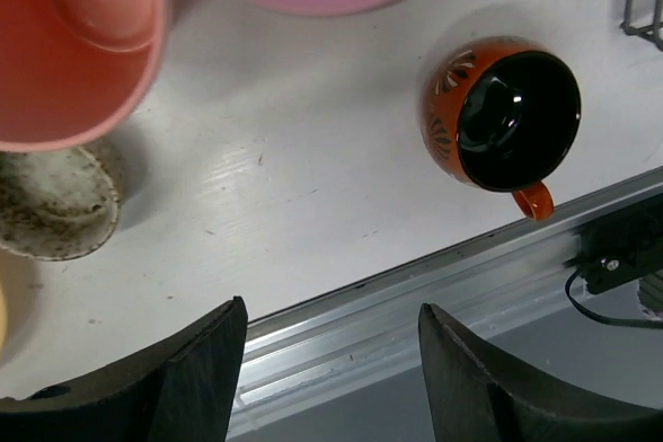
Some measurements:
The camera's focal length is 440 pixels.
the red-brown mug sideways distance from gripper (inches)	right 3.7
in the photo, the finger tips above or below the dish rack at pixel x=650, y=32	below
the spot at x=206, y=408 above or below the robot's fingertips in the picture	below
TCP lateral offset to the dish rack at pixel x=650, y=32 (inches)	right 7.5
